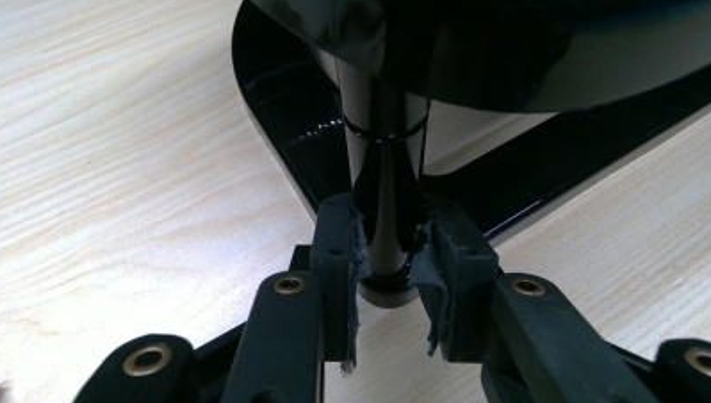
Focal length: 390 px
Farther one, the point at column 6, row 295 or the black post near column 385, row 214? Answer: The point at column 6, row 295.
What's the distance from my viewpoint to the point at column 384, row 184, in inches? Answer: 3.3 in.
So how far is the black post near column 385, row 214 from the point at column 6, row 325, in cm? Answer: 14.7 cm.
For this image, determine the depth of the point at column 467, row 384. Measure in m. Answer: 0.116 m.
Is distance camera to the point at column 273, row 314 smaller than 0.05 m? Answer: No.
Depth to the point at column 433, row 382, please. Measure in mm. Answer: 117 mm.
